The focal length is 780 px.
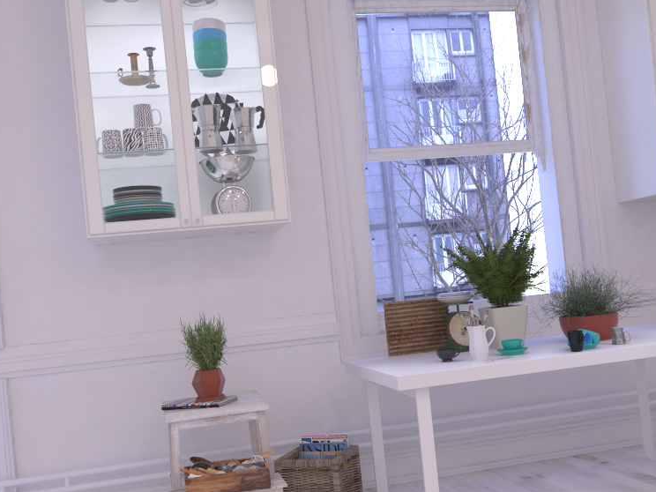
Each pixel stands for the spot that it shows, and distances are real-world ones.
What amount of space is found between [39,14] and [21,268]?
44.2 inches

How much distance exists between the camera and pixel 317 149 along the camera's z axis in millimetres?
3726

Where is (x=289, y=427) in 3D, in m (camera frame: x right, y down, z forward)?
(-0.18, 0.84, 3.60)

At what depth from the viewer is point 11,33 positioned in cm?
345

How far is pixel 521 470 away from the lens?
3648 millimetres

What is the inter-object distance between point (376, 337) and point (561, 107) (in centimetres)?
155

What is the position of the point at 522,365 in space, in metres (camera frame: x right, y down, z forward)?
(0.70, 0.43, 2.79)

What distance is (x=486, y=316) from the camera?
295 cm

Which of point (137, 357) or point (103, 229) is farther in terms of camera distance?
point (137, 357)

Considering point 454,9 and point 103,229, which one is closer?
point 103,229

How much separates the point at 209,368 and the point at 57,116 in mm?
1340

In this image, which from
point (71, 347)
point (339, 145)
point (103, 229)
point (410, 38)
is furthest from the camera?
point (410, 38)

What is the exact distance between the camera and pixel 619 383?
3998mm

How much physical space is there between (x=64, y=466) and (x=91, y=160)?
4.40 feet

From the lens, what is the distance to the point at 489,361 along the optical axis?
2.84 metres

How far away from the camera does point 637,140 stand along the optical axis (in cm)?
387

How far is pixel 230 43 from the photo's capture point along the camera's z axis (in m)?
3.26

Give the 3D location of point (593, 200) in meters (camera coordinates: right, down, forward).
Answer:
(1.37, -0.23, 4.03)

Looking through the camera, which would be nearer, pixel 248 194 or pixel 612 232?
pixel 248 194

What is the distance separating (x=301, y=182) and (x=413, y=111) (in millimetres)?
746

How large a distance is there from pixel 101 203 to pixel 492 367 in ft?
5.35

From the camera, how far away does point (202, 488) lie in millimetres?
2722

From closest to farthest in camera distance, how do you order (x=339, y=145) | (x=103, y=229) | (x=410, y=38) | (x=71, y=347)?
(x=103, y=229)
(x=71, y=347)
(x=339, y=145)
(x=410, y=38)
